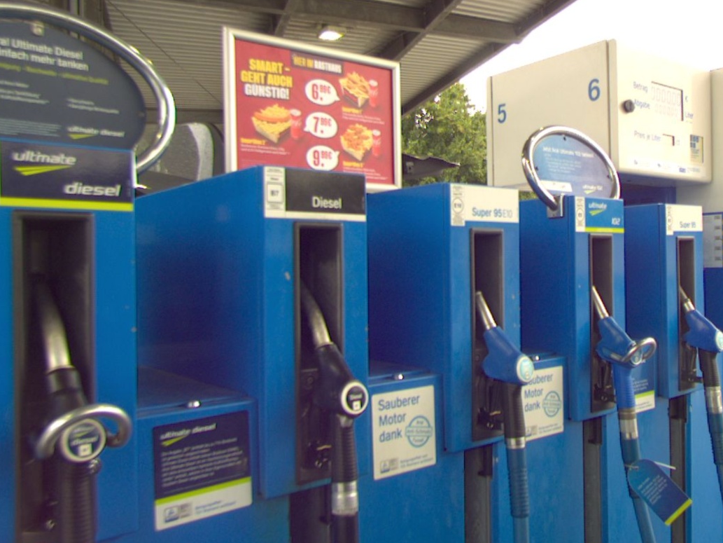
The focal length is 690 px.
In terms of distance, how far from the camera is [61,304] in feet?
5.03

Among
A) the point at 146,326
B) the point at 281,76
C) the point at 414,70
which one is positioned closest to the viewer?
the point at 281,76

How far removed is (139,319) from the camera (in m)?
2.36

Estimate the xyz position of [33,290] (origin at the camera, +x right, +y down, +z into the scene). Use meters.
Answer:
(-0.66, 0.04, 1.53)

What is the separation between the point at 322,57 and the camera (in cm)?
139

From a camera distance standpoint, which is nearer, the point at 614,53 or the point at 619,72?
the point at 614,53

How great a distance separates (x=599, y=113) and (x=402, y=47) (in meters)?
0.67

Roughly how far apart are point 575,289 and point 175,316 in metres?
1.30

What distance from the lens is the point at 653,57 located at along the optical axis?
5.31ft

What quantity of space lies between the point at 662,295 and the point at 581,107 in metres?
30.3

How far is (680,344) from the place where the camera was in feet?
41.7

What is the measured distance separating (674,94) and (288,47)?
1.15 metres

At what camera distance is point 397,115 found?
1729mm

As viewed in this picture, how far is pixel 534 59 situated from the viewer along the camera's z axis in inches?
79.1

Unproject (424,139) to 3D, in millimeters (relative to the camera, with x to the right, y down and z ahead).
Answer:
(149, -293, 1599)

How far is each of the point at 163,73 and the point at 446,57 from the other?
64 centimetres

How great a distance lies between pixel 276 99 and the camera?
1.40 meters

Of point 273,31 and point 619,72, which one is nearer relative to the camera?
point 273,31

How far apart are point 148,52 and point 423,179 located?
713 mm

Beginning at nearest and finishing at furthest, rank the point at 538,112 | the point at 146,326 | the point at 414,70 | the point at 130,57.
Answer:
the point at 130,57
the point at 414,70
the point at 538,112
the point at 146,326

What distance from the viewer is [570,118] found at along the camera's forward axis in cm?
193

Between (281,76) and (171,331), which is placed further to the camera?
(171,331)

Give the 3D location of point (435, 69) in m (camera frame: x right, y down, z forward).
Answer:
(0.17, -0.43, 1.54)
